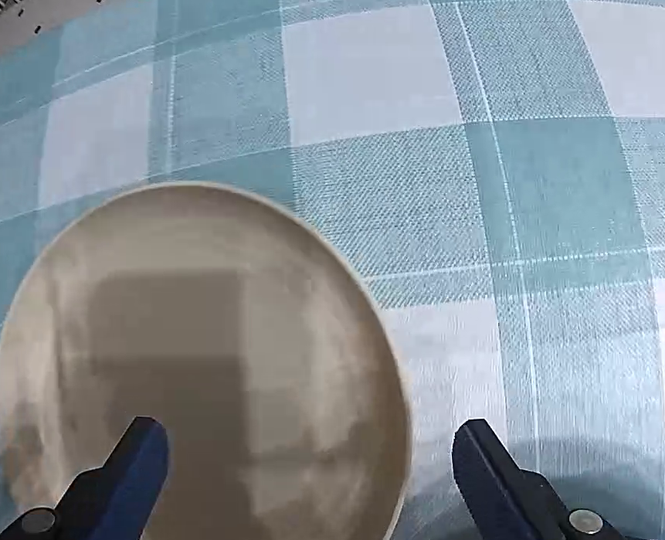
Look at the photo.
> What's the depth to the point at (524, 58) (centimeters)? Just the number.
19.7
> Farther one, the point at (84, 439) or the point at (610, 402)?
point at (84, 439)
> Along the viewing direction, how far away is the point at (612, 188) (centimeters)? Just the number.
18.0
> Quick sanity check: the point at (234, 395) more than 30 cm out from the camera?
nope
